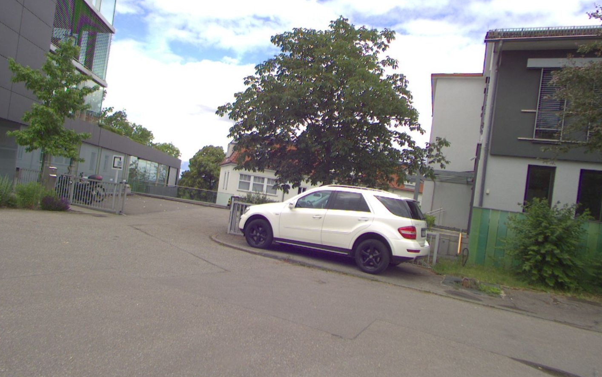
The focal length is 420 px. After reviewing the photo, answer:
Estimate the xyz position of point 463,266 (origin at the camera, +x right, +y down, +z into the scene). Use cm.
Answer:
(440, 205, 1194)

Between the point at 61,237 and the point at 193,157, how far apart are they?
64.6 m

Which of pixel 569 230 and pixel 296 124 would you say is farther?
pixel 296 124

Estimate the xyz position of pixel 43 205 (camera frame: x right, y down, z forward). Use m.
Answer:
(-8.06, 0.50, 12.47)

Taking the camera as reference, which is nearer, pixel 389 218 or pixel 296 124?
pixel 389 218

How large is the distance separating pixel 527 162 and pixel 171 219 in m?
13.3

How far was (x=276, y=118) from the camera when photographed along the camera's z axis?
1327 centimetres

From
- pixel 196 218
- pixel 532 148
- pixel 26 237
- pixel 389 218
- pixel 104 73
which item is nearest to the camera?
pixel 26 237

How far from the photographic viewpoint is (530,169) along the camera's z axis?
50.9 feet

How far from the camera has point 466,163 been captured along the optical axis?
967 inches

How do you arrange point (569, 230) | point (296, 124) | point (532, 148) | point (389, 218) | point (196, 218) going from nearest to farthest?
point (389, 218) < point (569, 230) < point (296, 124) < point (532, 148) < point (196, 218)

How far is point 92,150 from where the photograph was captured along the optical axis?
23.7 m

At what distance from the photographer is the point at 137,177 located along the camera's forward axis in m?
33.0

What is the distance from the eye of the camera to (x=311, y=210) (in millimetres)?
9992

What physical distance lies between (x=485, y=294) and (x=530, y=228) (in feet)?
10.1

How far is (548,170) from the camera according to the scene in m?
15.4

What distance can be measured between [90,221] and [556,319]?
11.2m

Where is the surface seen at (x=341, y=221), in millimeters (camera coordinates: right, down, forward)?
(898, 712, 9648)

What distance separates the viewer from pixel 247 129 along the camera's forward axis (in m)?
15.1

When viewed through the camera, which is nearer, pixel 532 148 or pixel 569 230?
pixel 569 230

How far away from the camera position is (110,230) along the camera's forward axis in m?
10.4

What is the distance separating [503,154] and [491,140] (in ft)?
2.13

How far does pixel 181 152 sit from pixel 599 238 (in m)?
68.3
